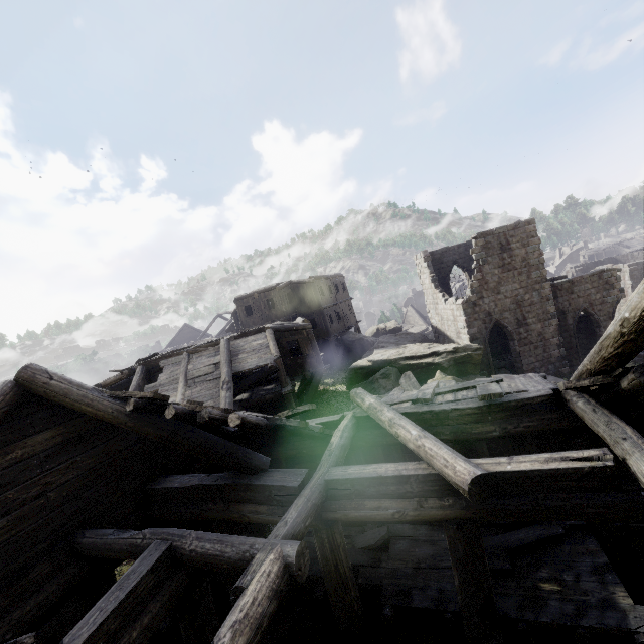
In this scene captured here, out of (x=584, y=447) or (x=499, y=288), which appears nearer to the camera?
(x=584, y=447)

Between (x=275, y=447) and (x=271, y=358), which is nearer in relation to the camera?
(x=275, y=447)

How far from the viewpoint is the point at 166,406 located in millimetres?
6074

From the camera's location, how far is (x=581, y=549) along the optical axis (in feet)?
20.8

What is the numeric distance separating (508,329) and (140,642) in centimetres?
2242

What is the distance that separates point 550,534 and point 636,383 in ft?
13.7

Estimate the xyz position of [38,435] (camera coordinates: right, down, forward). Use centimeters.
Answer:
(-514, 205, 584)

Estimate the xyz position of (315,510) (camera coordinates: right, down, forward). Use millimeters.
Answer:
(-105, 3017, 5148)

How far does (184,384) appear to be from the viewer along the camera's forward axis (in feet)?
50.0

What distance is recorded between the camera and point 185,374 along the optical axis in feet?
52.1

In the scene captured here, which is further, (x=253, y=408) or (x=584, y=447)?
(x=253, y=408)

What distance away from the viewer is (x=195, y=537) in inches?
190

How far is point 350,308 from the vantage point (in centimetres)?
3603

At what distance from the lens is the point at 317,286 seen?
95.0ft

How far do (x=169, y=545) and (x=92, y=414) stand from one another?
2.71 meters

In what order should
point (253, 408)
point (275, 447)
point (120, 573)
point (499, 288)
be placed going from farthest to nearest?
point (499, 288) > point (253, 408) > point (120, 573) > point (275, 447)

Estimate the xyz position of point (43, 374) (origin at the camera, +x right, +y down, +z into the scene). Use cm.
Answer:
(-490, 93, 567)

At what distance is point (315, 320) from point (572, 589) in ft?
79.3

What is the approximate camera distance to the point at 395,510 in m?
5.22

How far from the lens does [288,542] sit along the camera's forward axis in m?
4.26

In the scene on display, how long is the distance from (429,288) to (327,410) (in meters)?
13.1

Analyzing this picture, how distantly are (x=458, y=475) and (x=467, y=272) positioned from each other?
81.3 feet

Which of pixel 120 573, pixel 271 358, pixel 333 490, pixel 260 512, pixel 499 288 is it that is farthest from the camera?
pixel 499 288
